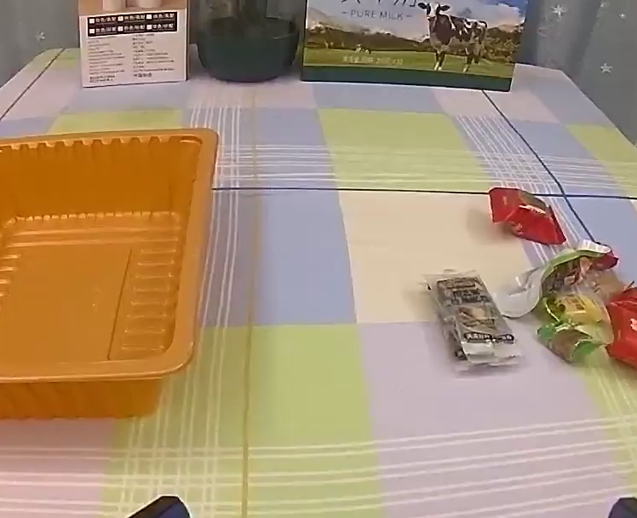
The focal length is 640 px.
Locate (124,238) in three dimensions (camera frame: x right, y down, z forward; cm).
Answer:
(-15.5, -2.0, 49.4)

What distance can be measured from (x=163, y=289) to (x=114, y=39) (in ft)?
1.39

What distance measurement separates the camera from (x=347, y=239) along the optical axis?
50.5cm

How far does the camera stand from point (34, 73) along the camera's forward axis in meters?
0.79

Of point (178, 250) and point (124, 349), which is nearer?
point (124, 349)

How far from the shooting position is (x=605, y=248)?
477 mm

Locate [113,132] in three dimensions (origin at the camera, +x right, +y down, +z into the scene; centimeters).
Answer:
(-16.9, -10.6, 49.8)

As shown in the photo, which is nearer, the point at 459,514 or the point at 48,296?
the point at 459,514

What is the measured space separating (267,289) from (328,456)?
150 mm

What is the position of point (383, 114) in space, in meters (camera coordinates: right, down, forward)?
(0.070, -0.164, 0.706)

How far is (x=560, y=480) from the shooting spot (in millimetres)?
326

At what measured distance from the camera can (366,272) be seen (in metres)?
0.47

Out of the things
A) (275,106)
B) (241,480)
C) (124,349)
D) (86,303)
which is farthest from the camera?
(275,106)

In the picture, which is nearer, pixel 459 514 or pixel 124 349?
pixel 459 514

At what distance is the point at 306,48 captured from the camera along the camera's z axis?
2.479ft

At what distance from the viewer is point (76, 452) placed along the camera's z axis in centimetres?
32.9

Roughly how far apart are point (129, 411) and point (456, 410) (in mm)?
193

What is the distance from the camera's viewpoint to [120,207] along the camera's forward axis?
20.33 inches

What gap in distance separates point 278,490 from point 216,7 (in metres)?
0.59

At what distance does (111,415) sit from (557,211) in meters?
0.43

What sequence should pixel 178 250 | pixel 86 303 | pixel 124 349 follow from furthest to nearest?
pixel 178 250, pixel 86 303, pixel 124 349

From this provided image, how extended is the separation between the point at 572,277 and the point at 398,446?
0.688 feet

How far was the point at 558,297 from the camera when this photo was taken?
0.45 metres
